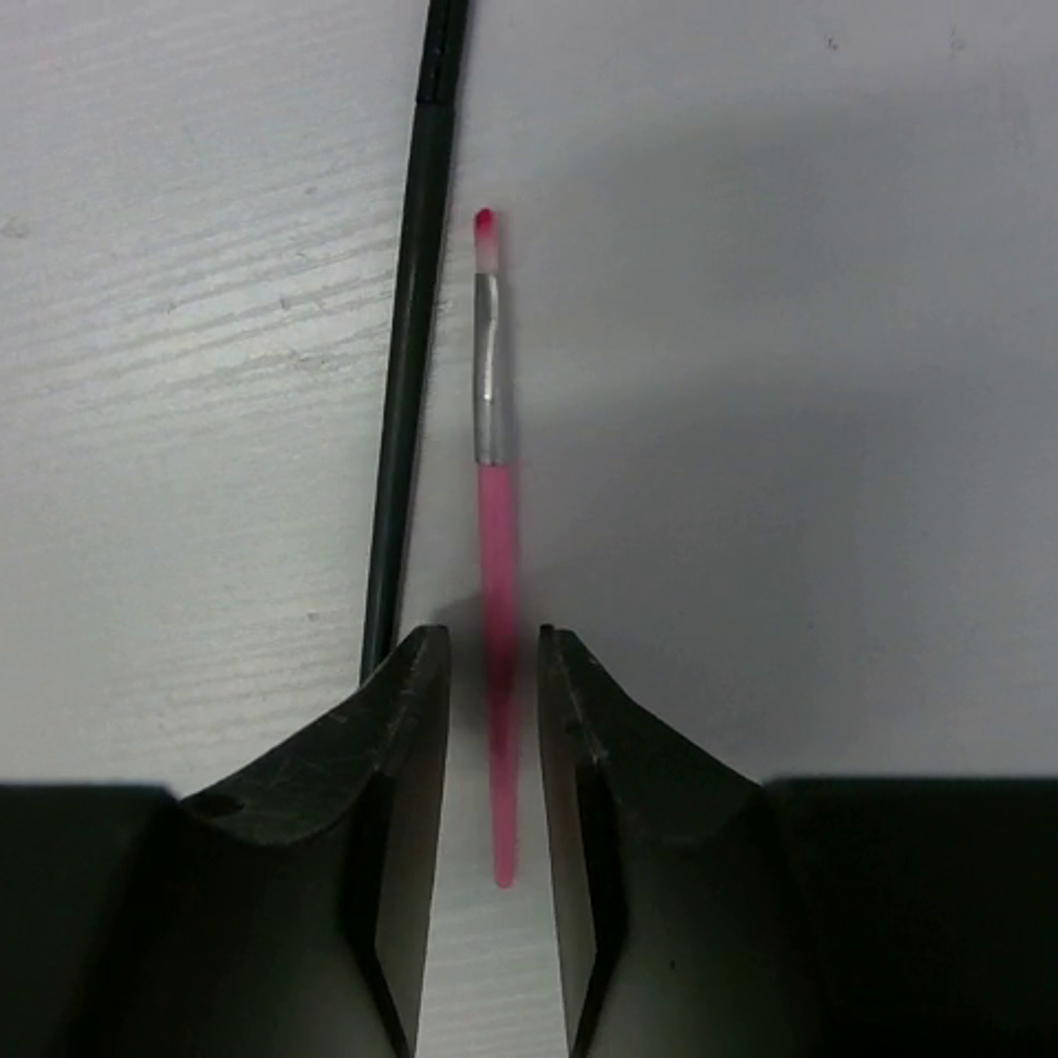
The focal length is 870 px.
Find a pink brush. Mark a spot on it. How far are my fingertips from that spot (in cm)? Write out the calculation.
Where the fingertips would meet: pixel (490, 647), depth ≈ 14.9 cm
Pink brush: pixel (490, 373), depth ≈ 13.7 cm
Ahead = object depth − fingertip depth = 13.7 − 14.9 = -1.2 cm
Right of the fingertips ≈ 0.0 cm
Down from the fingertips ≈ -4.5 cm
Total distance = √(ahead² + right² + down²) = √((-1.2)² + 0.0² + (-4.5)²) = 4.7 cm
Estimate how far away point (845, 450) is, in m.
0.138
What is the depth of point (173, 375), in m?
0.141
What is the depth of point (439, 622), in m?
0.149
